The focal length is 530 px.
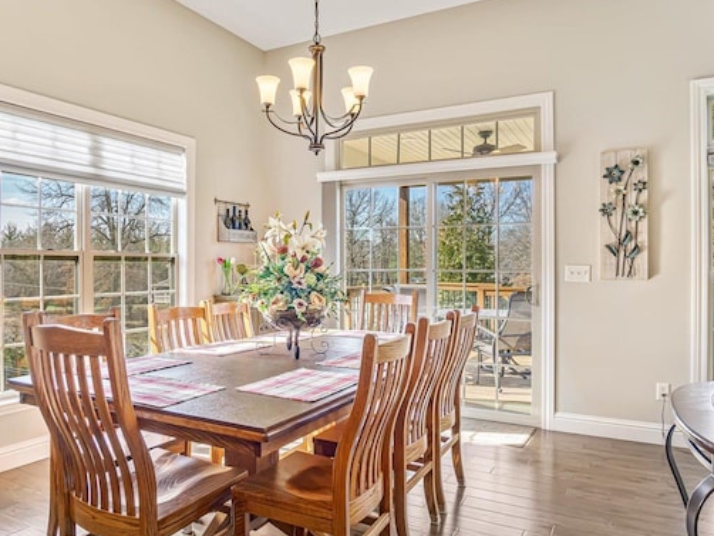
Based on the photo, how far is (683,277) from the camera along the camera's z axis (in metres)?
3.80

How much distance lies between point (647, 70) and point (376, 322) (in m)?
2.60

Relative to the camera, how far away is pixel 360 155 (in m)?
4.94

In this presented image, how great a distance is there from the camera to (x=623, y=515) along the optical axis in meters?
2.72

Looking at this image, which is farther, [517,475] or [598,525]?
[517,475]

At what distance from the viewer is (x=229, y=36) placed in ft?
16.0

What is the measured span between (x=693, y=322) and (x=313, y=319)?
2722 mm

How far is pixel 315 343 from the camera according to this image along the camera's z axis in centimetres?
318

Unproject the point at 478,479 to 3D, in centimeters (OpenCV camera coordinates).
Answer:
(70, 123, 315)

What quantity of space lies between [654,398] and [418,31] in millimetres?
3415

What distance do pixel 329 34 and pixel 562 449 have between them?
4.00 m

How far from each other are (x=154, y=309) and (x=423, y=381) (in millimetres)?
1583

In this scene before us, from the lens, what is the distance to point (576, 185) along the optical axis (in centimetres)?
410

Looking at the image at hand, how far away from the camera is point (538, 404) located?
13.9 ft

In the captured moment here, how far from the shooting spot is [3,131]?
10.2 feet

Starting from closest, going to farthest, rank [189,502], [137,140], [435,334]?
1. [189,502]
2. [435,334]
3. [137,140]

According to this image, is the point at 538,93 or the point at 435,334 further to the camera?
the point at 538,93

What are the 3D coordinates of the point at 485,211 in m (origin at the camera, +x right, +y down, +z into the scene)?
(1.04, -0.46, 4.42)

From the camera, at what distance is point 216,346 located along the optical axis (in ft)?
9.83

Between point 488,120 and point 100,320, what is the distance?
131 inches

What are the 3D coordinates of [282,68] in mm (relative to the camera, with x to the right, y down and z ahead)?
(-745, -1973, 5258)

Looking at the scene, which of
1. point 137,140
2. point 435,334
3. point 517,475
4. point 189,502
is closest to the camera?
point 189,502

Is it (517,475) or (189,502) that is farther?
(517,475)
